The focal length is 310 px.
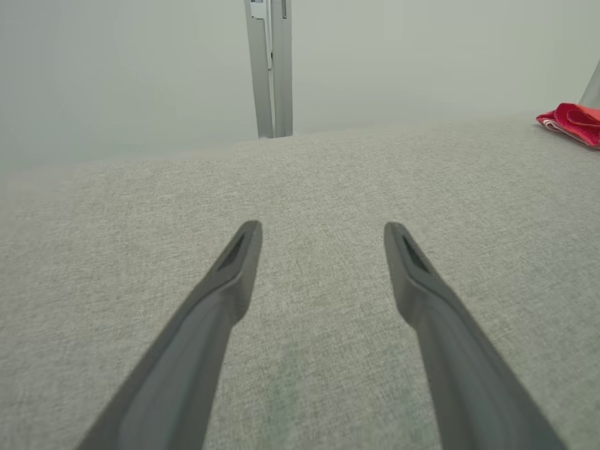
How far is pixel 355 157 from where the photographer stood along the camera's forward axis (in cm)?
30.5

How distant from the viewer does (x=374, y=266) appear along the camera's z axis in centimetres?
18.7

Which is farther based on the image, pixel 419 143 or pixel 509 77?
pixel 509 77

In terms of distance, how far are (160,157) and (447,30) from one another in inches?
26.16

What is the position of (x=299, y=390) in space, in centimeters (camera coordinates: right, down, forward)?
(0.0, 7.2, 13.5)

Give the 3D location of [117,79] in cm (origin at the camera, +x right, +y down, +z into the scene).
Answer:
(-32.3, -25.8, 53.5)

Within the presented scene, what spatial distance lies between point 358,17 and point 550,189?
49.9 cm

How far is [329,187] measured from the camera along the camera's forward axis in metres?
0.256

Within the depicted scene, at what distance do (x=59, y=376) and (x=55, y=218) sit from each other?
0.138 meters

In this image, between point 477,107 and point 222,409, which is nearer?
point 222,409

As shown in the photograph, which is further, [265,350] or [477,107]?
[477,107]

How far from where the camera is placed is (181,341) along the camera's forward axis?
0.063m

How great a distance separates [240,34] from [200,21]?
6.9cm

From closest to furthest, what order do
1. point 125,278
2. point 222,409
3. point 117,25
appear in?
point 222,409 → point 125,278 → point 117,25

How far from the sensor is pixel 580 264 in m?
0.188

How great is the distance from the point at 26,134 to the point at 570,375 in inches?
30.84

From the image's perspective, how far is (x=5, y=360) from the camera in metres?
0.145

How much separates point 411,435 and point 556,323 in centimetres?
10.5

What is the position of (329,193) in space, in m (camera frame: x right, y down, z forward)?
(0.025, -0.026, 0.250)

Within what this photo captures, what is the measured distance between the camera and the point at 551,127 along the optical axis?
37.4 cm

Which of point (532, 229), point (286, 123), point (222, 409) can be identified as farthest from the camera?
point (286, 123)

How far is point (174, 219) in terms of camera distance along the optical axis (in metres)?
0.224

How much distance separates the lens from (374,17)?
0.576 m
